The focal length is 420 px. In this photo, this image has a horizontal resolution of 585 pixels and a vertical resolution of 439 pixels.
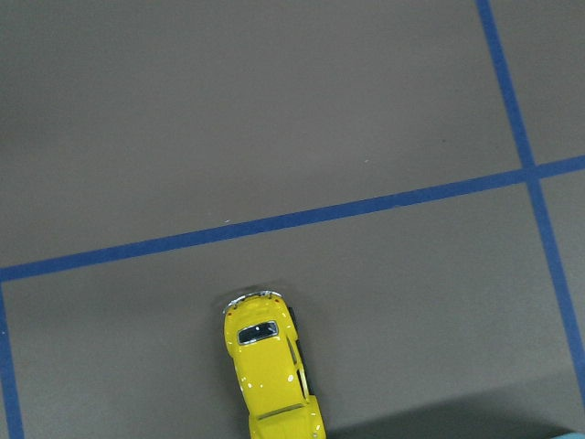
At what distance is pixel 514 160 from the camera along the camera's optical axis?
30.9 cm

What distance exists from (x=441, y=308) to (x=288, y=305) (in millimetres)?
109

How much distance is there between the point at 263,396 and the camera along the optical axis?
26.6 cm

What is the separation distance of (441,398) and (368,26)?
0.28 metres

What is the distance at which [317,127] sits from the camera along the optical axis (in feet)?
1.02

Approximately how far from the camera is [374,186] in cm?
30.7

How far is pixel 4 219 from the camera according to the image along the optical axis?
0.998ft

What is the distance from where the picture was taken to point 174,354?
0.30 m

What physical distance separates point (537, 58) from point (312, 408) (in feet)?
0.98

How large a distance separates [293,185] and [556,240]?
19.4 cm

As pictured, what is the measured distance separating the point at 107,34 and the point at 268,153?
5.93 inches

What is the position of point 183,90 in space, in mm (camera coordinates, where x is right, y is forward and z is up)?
(-81, 312, 94)

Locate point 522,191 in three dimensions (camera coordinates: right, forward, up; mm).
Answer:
(167, 307, 19)

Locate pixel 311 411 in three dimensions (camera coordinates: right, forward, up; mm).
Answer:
(12, 272, -125)

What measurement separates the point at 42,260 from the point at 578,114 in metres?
0.41

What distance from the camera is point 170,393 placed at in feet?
0.97

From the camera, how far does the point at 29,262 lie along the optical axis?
0.30 metres

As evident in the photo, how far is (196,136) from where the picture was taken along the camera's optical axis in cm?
30.9
